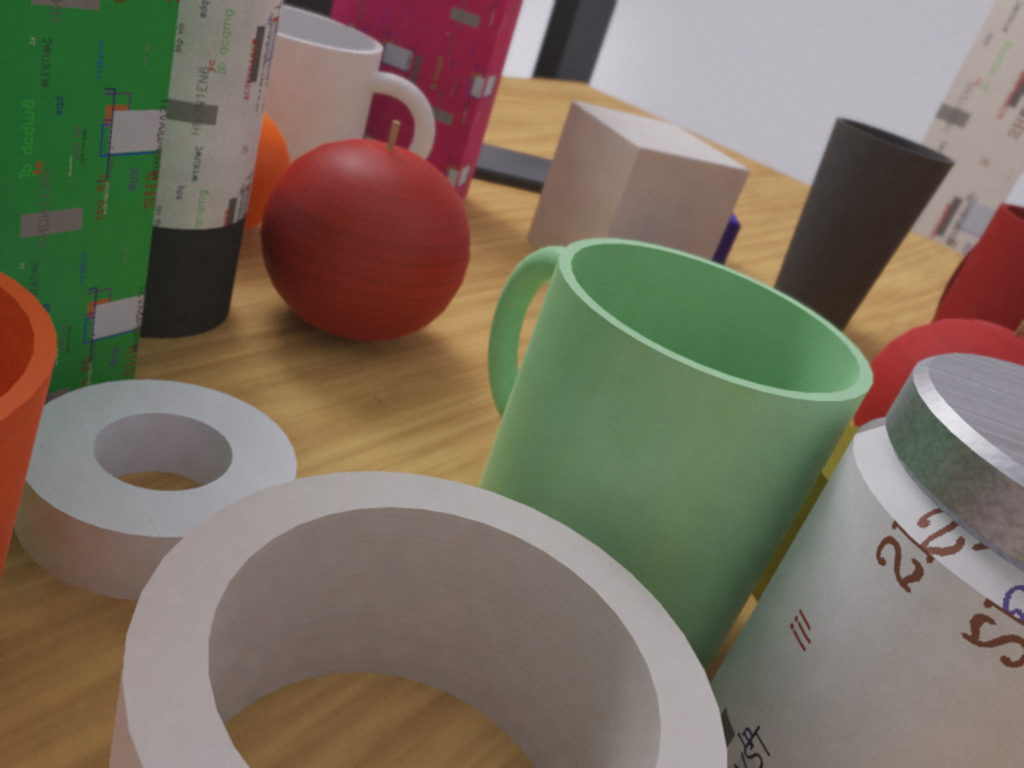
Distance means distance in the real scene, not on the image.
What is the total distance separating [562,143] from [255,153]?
21.5cm

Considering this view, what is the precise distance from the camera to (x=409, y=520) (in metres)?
0.180

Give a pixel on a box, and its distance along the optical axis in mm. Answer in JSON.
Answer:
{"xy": [635, 184], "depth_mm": 419}

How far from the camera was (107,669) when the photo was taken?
0.594ft

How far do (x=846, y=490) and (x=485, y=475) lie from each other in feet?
0.309

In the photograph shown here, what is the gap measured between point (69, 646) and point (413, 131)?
36.1 centimetres

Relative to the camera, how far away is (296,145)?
0.423 metres

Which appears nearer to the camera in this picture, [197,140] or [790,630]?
[790,630]

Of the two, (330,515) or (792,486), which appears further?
(792,486)

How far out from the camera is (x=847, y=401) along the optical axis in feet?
0.622

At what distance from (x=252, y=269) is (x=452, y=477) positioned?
0.467 feet

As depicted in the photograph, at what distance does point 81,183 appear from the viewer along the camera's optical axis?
21.4 cm

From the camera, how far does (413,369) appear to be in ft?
1.078

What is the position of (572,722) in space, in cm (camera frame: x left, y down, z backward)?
(-1.2, 6.9, -18.1)

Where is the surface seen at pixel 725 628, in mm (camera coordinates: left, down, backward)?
(-54, 62, -224)

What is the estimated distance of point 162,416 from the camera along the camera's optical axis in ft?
0.751

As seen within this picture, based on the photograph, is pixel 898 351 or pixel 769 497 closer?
pixel 769 497

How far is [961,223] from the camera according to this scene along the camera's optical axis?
148.2cm
